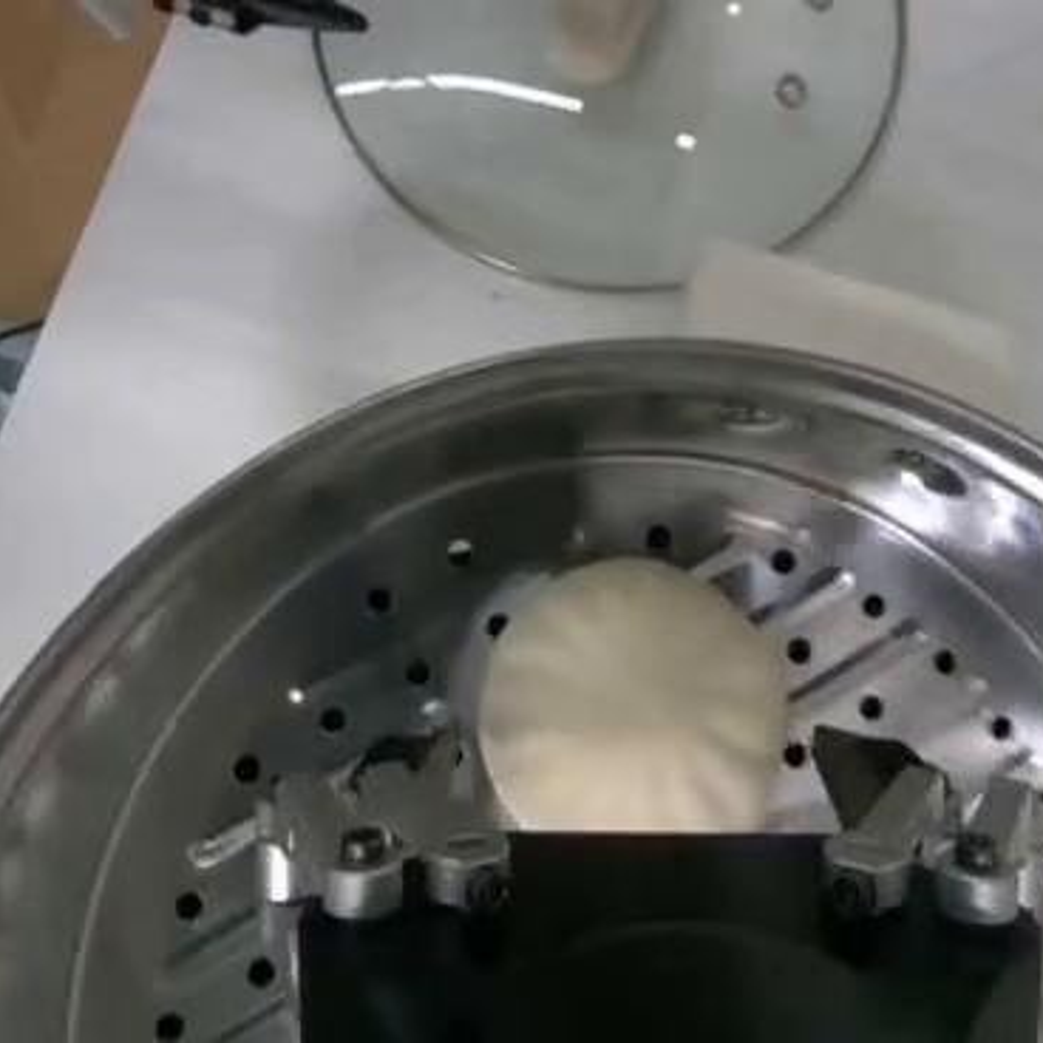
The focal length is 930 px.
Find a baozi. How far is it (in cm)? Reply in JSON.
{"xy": [627, 695], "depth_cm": 20.7}
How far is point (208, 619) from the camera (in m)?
0.218
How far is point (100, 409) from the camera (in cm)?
40.5
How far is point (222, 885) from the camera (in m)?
0.238
